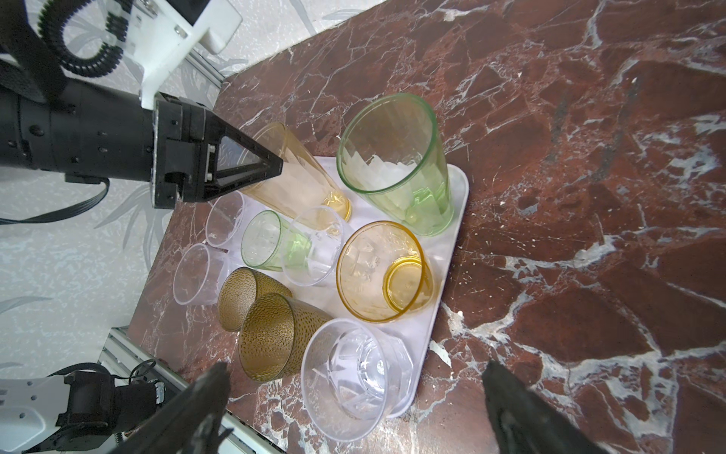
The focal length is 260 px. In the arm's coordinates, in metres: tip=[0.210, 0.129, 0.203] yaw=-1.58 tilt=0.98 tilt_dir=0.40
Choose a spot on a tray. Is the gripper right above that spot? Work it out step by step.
Tray: at (412, 327)
Spot straight below the gripper: (457, 357)
Gap right in the image ~ -0.042 m
Gap up in the image ~ 0.027 m
Image right, in the arm's axes = (cos(yaw), sin(yaw)) = (cos(-1.58), sin(-1.58)) = (-0.009, -1.000)
Image up, in the arm's axes = (-sin(yaw), cos(yaw)) = (1.000, -0.009)
Move = gap right * image right + gap up * image up = -0.042 * (-0.009, -1.000) + 0.027 * (1.000, -0.009) = (0.027, 0.042) m
New position = tip + move = (0.210, 0.129) + (0.027, 0.042) = (0.237, 0.171) m
Distance to move = sqrt(0.027**2 + 0.042**2) = 0.050 m
Lined up (within 0.02 m)? 0.050 >= 0.02, so no
